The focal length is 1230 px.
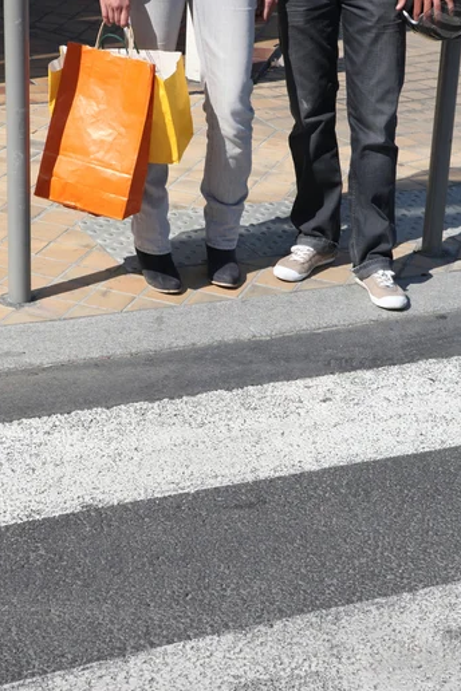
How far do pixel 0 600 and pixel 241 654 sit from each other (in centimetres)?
52

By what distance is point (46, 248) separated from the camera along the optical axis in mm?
4590

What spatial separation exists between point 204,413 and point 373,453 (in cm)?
49

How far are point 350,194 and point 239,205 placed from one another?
44 cm

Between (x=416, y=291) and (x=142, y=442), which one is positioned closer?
(x=142, y=442)

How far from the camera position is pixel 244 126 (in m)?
4.10

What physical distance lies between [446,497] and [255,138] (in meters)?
3.42

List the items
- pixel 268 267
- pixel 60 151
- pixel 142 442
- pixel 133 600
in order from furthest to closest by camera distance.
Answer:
pixel 268 267, pixel 60 151, pixel 142 442, pixel 133 600

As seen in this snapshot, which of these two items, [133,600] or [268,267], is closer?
[133,600]

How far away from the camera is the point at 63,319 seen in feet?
13.1

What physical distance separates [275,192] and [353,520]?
2.69 metres

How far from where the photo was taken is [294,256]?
4.48 metres

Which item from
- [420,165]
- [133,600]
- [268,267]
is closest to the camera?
[133,600]

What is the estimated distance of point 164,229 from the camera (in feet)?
13.8

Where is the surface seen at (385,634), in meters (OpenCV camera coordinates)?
(0.31, 0.58, 2.50)

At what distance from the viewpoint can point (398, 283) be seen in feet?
14.7

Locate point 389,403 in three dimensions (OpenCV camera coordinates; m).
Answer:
(0.46, 0.17, 3.56)

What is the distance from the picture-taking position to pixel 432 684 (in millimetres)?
2347

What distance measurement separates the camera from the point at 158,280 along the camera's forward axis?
4.25 metres

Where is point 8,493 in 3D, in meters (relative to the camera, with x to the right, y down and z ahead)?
(-0.53, 0.36, 2.96)

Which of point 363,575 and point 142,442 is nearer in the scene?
point 363,575

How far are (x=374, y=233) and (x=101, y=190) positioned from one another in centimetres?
104

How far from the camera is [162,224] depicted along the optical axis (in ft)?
13.8
